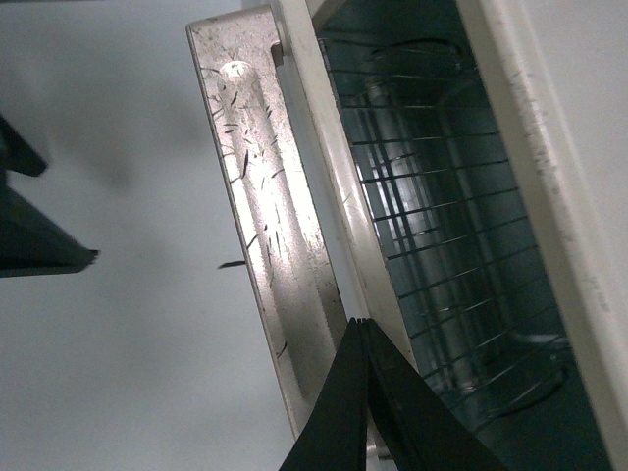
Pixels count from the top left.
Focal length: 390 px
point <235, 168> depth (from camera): 10.8 cm
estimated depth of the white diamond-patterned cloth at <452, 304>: no white diamond-patterned cloth visible
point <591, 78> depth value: 14.2 cm
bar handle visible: yes
